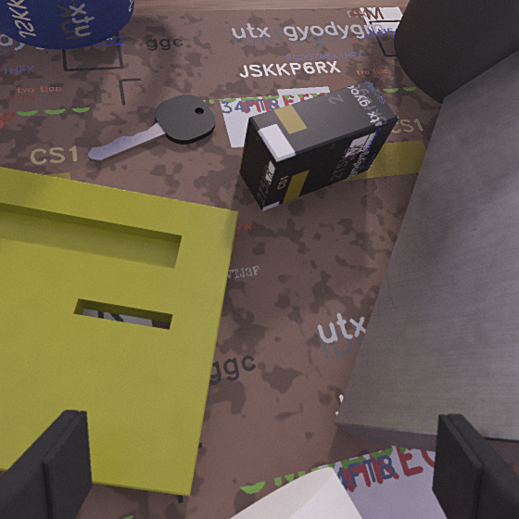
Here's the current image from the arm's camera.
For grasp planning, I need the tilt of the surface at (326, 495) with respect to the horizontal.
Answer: ~45°
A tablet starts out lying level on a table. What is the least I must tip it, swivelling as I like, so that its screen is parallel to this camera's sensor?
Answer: ~27°
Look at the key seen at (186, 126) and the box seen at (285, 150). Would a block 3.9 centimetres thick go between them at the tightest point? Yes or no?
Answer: No
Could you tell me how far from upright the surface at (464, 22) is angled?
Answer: ~1°
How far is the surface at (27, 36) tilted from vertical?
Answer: ~9°
